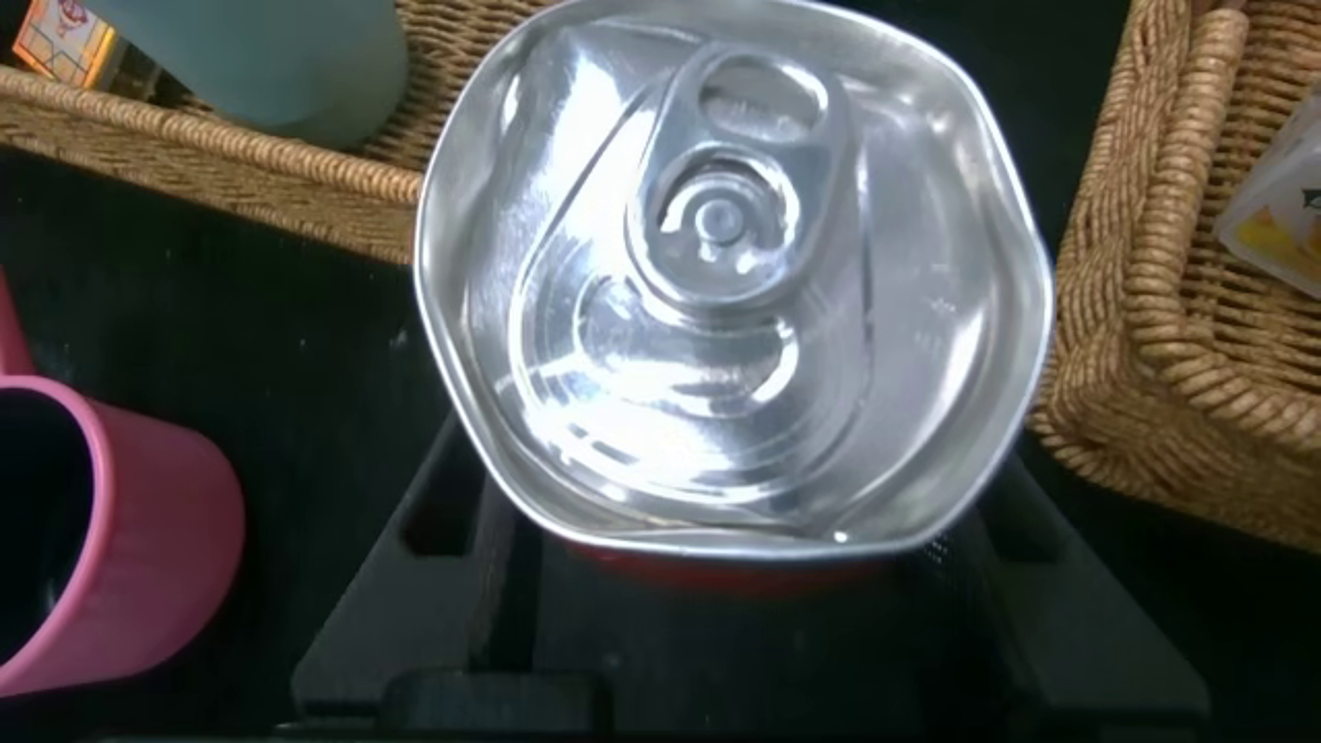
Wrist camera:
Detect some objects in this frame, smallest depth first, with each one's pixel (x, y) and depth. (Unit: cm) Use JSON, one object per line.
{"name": "brown wicker basket", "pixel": [1185, 376], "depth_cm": 11.6}
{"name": "pink mug", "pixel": [122, 531], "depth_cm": 17.1}
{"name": "brown wicker basket", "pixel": [364, 201], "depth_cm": 17.8}
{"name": "orange and white box", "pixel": [60, 40], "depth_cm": 25.7}

